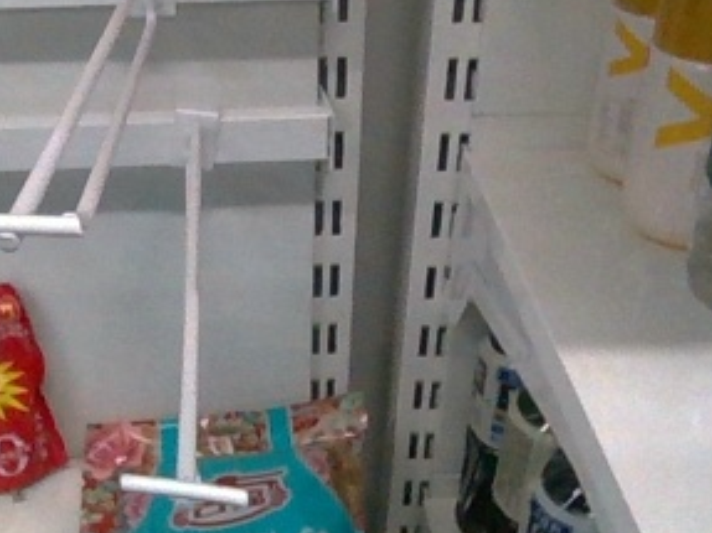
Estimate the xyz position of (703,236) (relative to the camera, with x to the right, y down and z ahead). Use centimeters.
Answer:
(15.9, -1.4, 47.8)

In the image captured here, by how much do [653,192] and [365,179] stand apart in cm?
20.1

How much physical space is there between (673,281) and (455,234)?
0.588 ft

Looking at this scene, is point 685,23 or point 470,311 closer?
point 685,23

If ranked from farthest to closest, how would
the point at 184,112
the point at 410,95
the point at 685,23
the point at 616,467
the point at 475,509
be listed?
the point at 475,509 → the point at 410,95 → the point at 184,112 → the point at 685,23 → the point at 616,467

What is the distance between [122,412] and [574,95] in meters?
0.377

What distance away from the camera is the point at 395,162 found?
66.6 cm

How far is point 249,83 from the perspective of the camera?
1.934ft

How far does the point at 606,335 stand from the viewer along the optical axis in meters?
0.467

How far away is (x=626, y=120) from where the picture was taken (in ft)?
1.852

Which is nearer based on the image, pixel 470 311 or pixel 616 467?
pixel 616 467

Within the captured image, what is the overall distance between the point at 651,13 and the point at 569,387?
210 mm

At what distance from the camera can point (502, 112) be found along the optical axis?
2.073 feet

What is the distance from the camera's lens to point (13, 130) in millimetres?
554

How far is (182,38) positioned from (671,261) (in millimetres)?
291

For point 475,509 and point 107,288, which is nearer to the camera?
point 107,288

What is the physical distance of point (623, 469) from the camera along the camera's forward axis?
392mm

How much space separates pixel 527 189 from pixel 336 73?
0.440 ft

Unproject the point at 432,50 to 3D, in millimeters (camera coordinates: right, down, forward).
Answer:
(45, -130, 605)

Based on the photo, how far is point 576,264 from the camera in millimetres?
520

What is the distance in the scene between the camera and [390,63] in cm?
62.6

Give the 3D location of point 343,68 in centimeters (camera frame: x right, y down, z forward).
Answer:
(-0.8, -12.2, 61.1)

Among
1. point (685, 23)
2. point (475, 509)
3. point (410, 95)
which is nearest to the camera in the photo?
point (685, 23)
